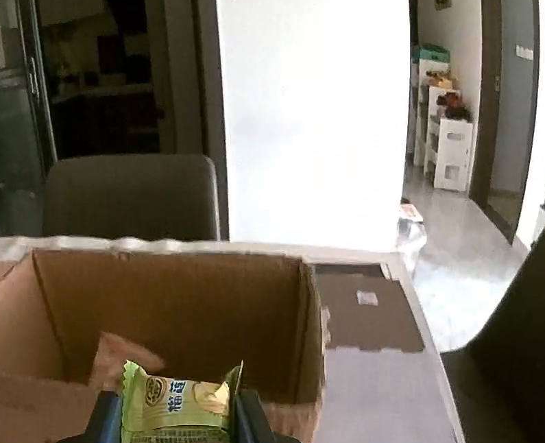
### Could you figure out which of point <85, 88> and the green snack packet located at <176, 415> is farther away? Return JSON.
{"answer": "point <85, 88>"}

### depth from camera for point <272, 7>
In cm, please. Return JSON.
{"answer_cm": 119.1}

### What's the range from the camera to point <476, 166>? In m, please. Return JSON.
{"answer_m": 3.208}

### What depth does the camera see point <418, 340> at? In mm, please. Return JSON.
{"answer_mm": 462}

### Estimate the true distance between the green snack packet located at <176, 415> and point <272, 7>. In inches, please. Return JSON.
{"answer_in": 51.4}

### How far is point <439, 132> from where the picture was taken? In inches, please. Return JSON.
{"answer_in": 128.8}

